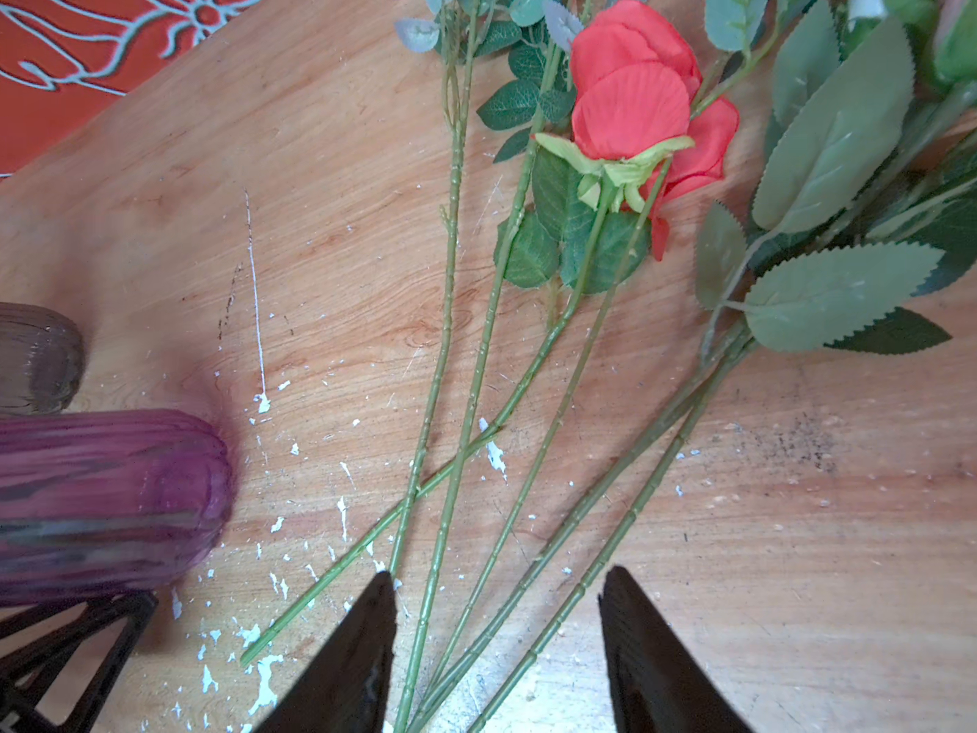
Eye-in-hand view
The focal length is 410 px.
Operator: Viewing this image upside down (turned, not mirrored), which side of the red rose at (x=635, y=65) is the purple vase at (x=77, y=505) on, left or right?
[A] left
[B] right
Robot: B
Operator: If the photo were rotated 180 degrees, which side of the purple vase would the red rose at (x=635, y=65) be on, left or right?
[A] left
[B] right
Robot: A
